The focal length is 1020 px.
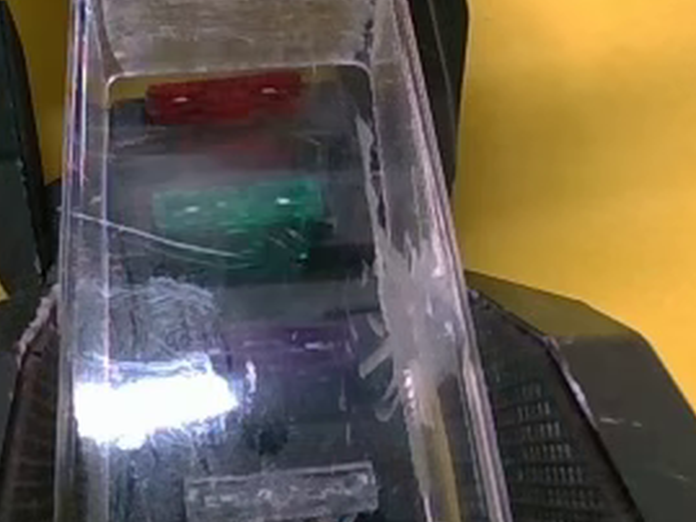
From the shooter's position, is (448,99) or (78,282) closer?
(78,282)

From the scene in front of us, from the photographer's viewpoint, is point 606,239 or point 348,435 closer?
point 348,435

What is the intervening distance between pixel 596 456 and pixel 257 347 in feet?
0.112

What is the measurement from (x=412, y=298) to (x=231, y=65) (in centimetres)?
3.3

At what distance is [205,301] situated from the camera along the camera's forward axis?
9.6 cm

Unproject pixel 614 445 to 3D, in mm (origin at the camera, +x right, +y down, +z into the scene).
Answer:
(17, 12, 71)

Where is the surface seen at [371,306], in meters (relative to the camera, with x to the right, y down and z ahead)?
(0.002, 0.004, 0.098)

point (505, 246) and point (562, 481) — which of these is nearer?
point (562, 481)

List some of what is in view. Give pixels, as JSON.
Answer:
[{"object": "clear cover", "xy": [247, 24]}]

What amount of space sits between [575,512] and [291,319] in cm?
3.3

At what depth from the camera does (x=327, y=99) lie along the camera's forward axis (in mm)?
110

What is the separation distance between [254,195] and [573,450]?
43 mm

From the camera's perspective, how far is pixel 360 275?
3.93 inches

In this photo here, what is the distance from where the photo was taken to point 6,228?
123 mm

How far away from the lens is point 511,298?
0.095 metres

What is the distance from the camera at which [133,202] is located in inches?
4.01

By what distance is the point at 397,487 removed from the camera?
0.089 meters

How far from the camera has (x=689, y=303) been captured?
0.475 feet
